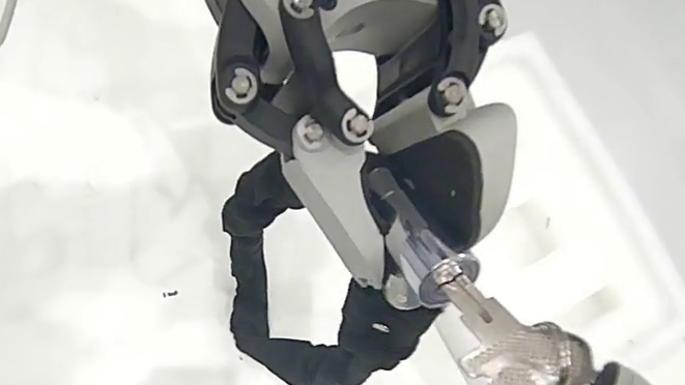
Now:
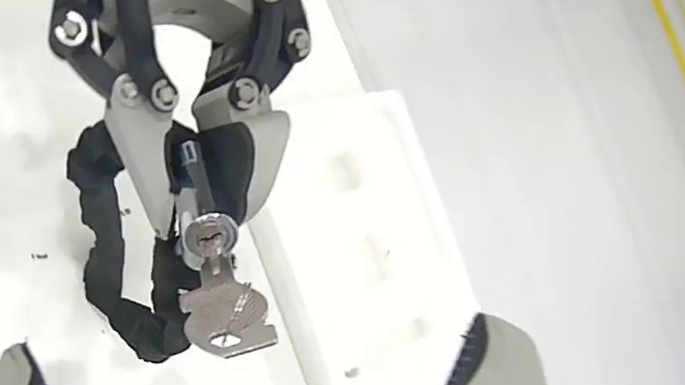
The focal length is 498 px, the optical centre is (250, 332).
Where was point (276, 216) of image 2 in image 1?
hidden
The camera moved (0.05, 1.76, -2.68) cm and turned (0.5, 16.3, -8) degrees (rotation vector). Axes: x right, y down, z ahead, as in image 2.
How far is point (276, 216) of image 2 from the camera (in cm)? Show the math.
Match in image 1: hidden, so can't triangulate
Depth ≈ 43.7 cm
